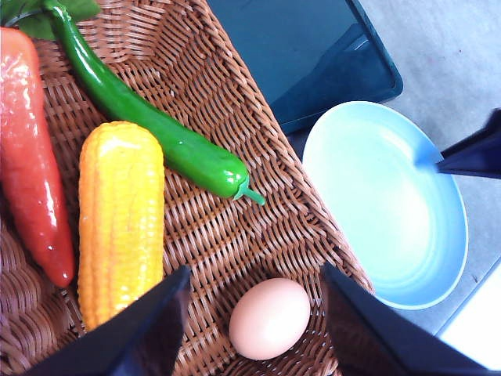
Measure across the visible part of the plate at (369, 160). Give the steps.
Actual span ~ 20.7 cm
Edges: (340, 105), (448, 294)
Span in the image = sqrt((448 - 340)**2 + (294 - 105)**2) = 218 px
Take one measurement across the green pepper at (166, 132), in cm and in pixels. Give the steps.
Actual span ~ 15.1 cm
Edges: (55, 36), (240, 196)
Span in the image = sqrt((240 - 55)**2 + (196 - 36)**2) = 245 px
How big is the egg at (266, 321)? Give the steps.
Actual span ~ 5.7 cm
Edges: (237, 351), (301, 286)
Span in the image = sqrt((301 - 237)**2 + (351 - 286)**2) = 91 px
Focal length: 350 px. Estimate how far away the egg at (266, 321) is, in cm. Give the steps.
Distance from the camera = focal length * actual span / span in the image = 350 * 5.7 / 91 = 21.9 cm
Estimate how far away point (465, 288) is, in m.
0.38
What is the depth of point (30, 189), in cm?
18.9
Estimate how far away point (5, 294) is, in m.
0.17
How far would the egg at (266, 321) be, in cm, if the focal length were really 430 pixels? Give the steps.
Distance from the camera = focal length * actual span / span in the image = 430 * 5.7 / 91 = 26.9 cm
